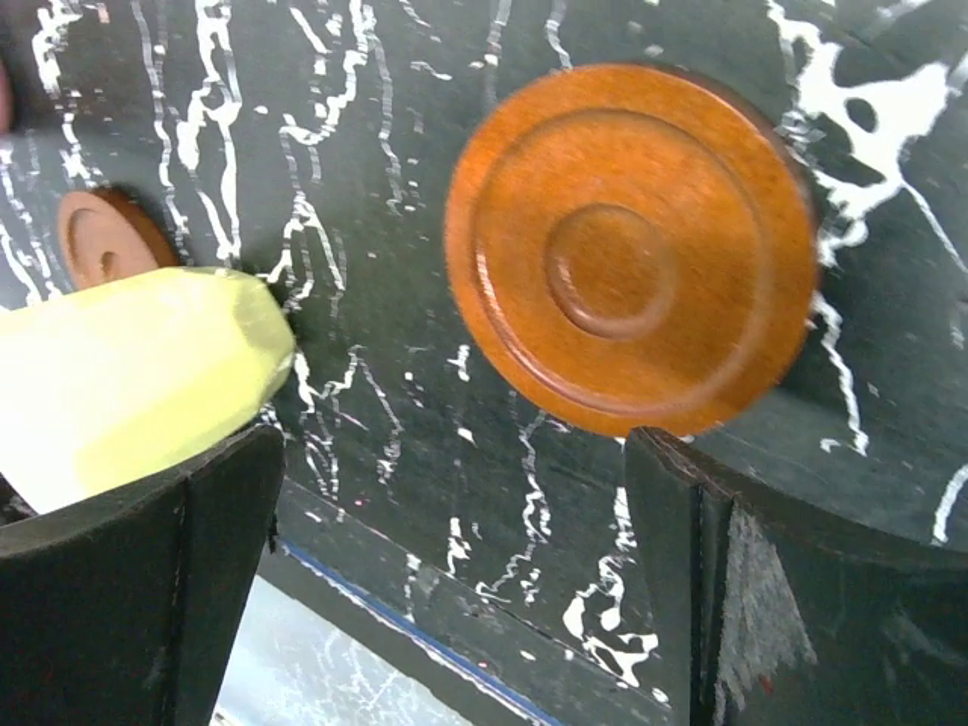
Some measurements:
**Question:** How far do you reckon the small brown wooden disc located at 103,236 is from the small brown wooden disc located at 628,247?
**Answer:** It comes to 12 inches.

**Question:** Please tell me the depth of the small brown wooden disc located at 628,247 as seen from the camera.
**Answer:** About 7 inches.

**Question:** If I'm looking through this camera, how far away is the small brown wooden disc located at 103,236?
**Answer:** I'd say 13 inches.

